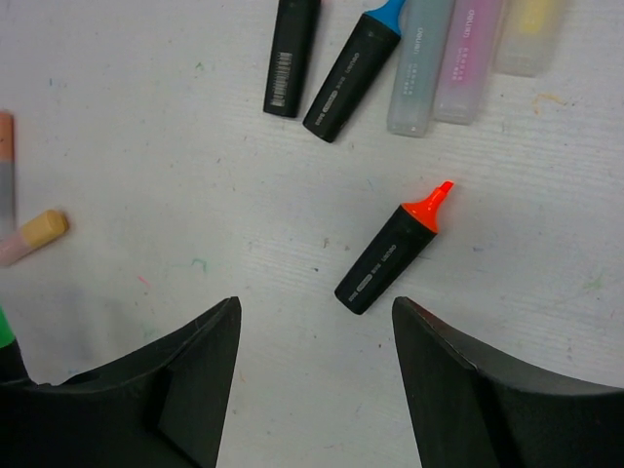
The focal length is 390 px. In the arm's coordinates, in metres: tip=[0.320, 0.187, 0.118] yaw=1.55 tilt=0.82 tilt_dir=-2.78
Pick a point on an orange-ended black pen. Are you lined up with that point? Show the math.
Orange-ended black pen: at (410, 229)
Spot straight below the gripper: (374, 251)
Gap right in the picture ≈ 0.022 m
Gap up in the picture ≈ 0.015 m
Picture right, in the arm's axes = (cos(yaw), sin(yaw)) = (cos(1.55), sin(1.55)) = (0.021, 1.000)
Picture up, in the arm's axes = (-sin(yaw), cos(yaw)) = (-1.000, 0.021)
Move = gap right × picture right + gap up × picture up = 0.022 × (0.021, 1.000) + 0.015 × (-1.000, 0.021) = (-0.015, 0.022) m
Target = tip + move = (0.320, 0.187) + (-0.015, 0.022) = (0.305, 0.209) m
Length of the move = √((-0.015)² + 0.022²) = 0.027 m
Lined up (within 0.02 m)? 0.027 ≥ 0.02, so no
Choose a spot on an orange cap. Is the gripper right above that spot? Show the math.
Orange cap: at (5, 117)
Spot straight below the gripper: (374, 251)
Gap right in the picture ≈ -0.349 m
Gap up in the picture ≈ 0.103 m
Picture right, in the arm's axes = (cos(yaw), sin(yaw)) = (cos(1.55), sin(1.55)) = (0.021, 1.000)
Picture up, in the arm's axes = (-sin(yaw), cos(yaw)) = (-1.000, 0.021)
Move = gap right × picture right + gap up × picture up = -0.349 × (0.021, 1.000) + 0.103 × (-1.000, 0.021) = (-0.110, -0.347) m
Target = tip + move = (0.320, 0.187) + (-0.110, -0.347) = (0.210, -0.160) m
Length of the move = √((-0.110)² + (-0.347)²) = 0.364 m
Lined up (within 0.02 m)? 0.364 ≥ 0.02, so no
